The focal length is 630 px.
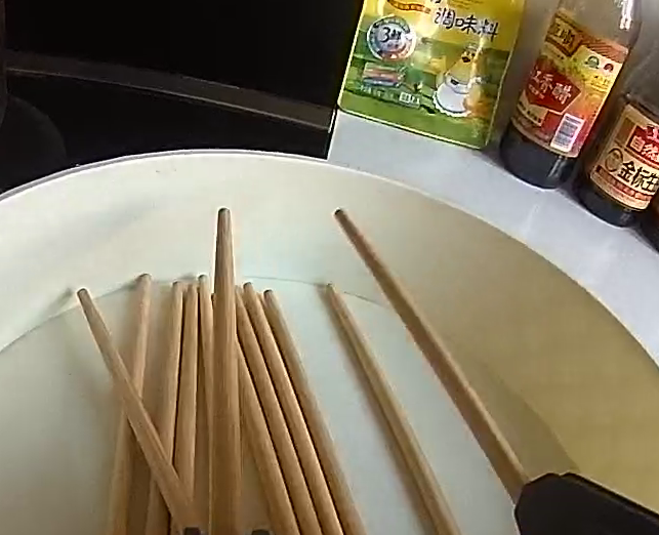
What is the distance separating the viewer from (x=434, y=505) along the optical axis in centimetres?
20.4

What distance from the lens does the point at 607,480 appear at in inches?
8.98

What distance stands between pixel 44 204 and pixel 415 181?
0.942ft

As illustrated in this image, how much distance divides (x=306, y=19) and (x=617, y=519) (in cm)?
39.1

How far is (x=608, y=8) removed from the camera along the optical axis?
1.341 ft

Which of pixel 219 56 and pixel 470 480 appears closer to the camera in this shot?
pixel 470 480

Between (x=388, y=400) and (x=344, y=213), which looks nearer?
(x=388, y=400)

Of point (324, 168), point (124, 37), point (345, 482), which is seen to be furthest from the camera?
point (124, 37)

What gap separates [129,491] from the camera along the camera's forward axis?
0.572 feet

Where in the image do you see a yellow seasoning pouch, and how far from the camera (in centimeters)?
(442, 42), 47.7 centimeters

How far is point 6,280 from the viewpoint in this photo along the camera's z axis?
19.8cm

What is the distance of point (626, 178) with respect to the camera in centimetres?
46.7

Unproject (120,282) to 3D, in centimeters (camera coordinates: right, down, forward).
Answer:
(-8.3, 0.5, 24.1)

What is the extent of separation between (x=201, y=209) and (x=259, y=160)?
0.099 ft

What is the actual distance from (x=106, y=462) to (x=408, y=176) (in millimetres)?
312

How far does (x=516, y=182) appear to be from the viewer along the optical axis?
0.490 meters

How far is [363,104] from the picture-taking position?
496mm

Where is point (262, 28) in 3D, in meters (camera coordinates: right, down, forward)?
(-0.042, -0.176, 0.434)
